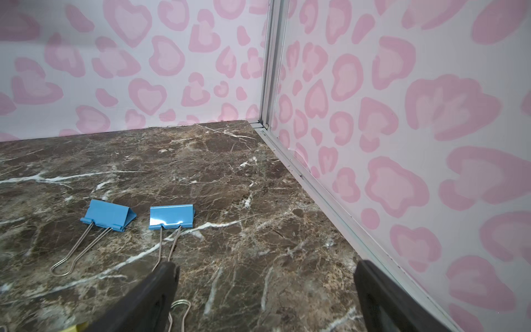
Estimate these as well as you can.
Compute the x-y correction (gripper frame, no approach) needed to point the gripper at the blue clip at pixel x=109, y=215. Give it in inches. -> Left: 7.4 inches, then down: 2.5 inches
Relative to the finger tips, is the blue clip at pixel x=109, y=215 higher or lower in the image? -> Higher
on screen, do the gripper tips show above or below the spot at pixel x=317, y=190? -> Below
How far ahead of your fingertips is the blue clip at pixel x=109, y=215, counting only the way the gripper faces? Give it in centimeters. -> 11.4 centimeters
